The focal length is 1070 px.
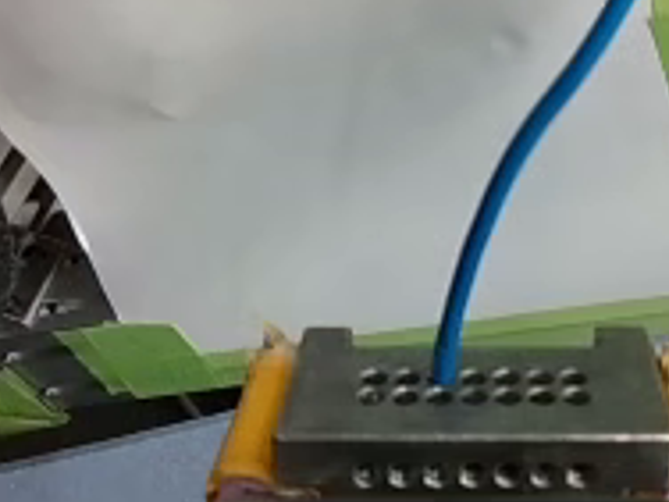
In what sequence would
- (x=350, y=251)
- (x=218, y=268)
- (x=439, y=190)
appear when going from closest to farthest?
1. (x=439, y=190)
2. (x=350, y=251)
3. (x=218, y=268)

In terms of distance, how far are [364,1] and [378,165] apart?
7.0cm

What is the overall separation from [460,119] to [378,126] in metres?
0.029

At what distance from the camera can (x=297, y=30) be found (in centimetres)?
33.4

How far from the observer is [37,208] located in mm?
548

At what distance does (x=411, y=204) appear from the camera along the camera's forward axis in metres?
0.381

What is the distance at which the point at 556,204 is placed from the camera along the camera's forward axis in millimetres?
363

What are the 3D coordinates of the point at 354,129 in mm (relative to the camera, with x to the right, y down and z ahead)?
(7, -41, 360)

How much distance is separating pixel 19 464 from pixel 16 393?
34 mm

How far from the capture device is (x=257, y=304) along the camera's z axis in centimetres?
45.4

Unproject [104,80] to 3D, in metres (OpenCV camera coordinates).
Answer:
(-0.080, -0.060, 0.386)

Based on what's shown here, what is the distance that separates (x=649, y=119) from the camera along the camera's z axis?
0.321m

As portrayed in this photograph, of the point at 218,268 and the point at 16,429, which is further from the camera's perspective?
the point at 16,429

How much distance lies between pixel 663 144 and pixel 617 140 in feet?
0.047

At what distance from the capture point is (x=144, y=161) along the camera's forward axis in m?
0.411

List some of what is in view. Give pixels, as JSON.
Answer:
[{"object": "blue cable", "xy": [549, 119]}]

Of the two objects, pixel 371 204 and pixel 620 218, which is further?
pixel 371 204

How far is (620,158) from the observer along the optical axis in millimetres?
337
